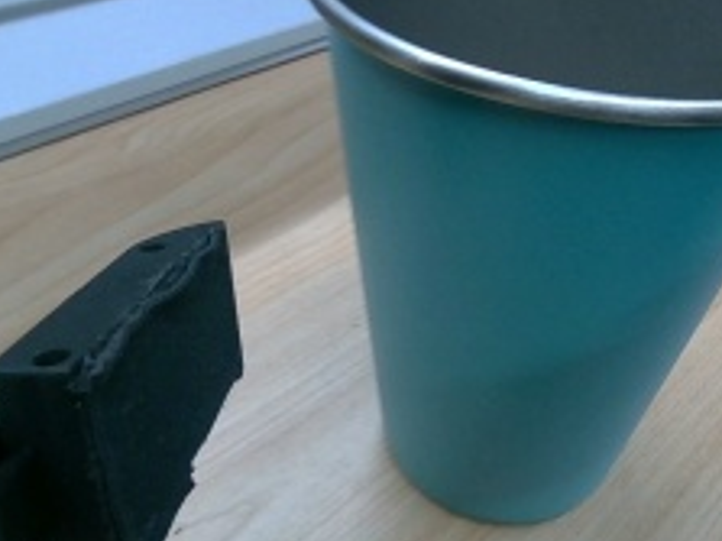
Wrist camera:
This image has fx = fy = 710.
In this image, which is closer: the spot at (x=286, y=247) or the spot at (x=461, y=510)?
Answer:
Going with the spot at (x=461, y=510).
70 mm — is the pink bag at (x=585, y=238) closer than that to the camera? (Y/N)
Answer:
There isn't a pink bag in this view.
